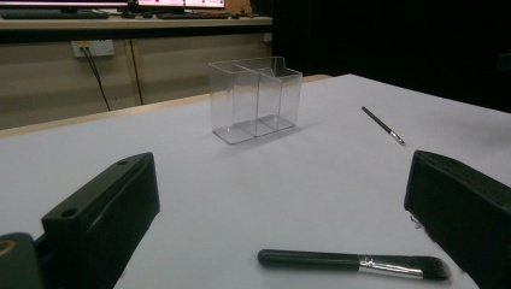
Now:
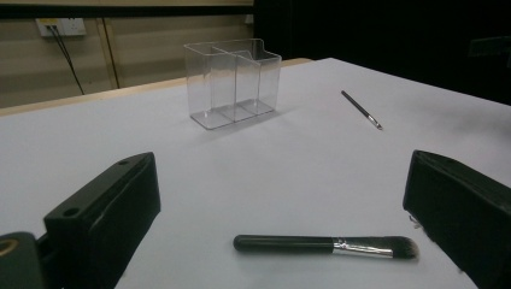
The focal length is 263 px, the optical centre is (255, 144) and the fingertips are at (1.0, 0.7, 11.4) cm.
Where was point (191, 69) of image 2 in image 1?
[214, 86]
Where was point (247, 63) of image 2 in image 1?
[269, 80]
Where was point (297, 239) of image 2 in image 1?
[321, 255]
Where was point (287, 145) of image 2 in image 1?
[308, 160]
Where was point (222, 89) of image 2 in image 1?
[244, 105]
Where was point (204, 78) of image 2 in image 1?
[227, 95]
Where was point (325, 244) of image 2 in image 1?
[351, 261]
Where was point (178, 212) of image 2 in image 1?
[199, 224]
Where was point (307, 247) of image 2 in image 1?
[333, 264]
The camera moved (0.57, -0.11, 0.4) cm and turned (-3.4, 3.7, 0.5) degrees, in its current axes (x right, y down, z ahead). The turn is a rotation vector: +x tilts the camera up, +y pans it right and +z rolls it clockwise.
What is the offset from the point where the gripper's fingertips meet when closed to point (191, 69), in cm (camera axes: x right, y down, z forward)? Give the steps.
In image 1: (214, 86)
Lens distortion: small
Corrected for the turn = (214, 86) rotated by (3.4, -3.7, -0.5) degrees = (195, 69)
Parallax in x = 195 - 191 = 4 px, too small to triangulate
Estimated depth ≈ 33.2 cm
Right of the camera ≈ -8.3 cm
Down from the camera ≈ -9.6 cm
From the fingertips = (right, down, depth) - fingertips = (-8.3, -9.6, 33.2) - (1.0, 0.7, 11.4) = (-9.3, -10.3, 21.8) cm
Between the fingers? no
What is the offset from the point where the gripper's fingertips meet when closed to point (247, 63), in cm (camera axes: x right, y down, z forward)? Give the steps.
In image 1: (269, 80)
Lens distortion: small
Corrected for the turn = (269, 80) rotated by (3.4, -3.7, -0.5) degrees = (251, 63)
Parallax in x = 251 - 247 = 4 px, too small to triangulate
Estimated depth ≈ 33.7 cm
Right of the camera = (x - centre x) * depth / focal length = (247 - 255) * 33.7 / 263 = -1.0 cm
Down from the camera = (y - centre y) * depth / focal length = (63 - 144) * 33.7 / 263 = -10.4 cm
From the fingertips = (right, down, depth) - fingertips = (-1.0, -10.4, 33.7) - (1.0, 0.7, 11.4) = (-2.0, -11.1, 22.3) cm
Between the fingers? no
